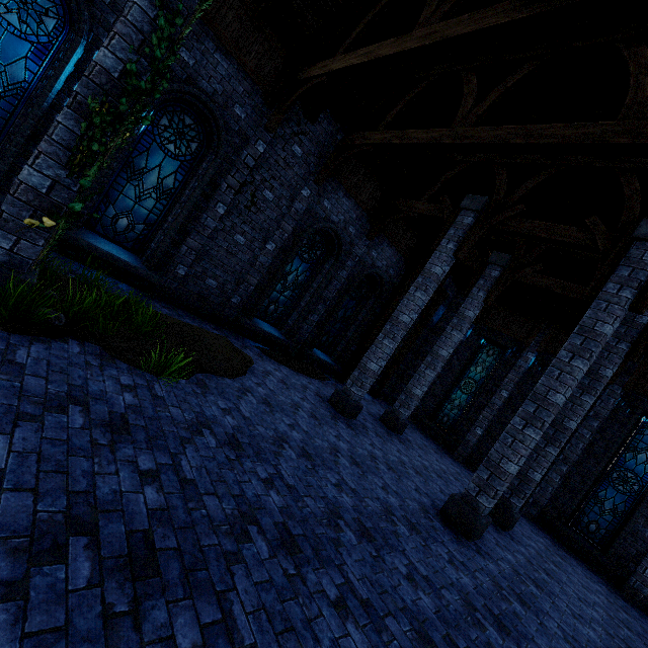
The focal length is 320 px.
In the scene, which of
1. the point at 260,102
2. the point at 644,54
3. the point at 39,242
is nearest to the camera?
the point at 39,242

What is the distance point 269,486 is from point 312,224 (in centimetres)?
827

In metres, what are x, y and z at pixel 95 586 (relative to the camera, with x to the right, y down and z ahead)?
(-1.38, 1.59, 1.96)

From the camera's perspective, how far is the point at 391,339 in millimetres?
9156

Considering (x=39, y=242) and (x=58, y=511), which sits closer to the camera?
(x=58, y=511)

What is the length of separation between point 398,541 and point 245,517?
261cm

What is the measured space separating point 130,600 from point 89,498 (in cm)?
82

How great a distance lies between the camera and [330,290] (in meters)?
12.0

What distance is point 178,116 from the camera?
25.2 feet

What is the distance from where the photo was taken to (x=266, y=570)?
2824 millimetres

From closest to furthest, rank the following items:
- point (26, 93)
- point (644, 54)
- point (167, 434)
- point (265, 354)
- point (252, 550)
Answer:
point (252, 550)
point (167, 434)
point (644, 54)
point (26, 93)
point (265, 354)

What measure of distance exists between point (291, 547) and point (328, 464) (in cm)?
241

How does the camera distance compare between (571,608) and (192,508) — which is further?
(571,608)

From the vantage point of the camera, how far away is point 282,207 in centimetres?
966

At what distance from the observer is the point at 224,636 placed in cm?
214

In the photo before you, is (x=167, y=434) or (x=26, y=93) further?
(x=26, y=93)

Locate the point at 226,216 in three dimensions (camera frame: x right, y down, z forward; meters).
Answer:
(-2.66, -2.94, 8.84)

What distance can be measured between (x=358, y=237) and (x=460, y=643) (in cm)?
1061

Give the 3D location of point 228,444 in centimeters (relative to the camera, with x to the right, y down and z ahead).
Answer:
(-126, 159, 427)

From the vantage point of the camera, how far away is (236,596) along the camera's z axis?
2.44 m

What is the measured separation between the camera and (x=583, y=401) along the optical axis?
843 cm

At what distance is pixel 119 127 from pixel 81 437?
11.7 ft

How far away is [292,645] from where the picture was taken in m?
2.36
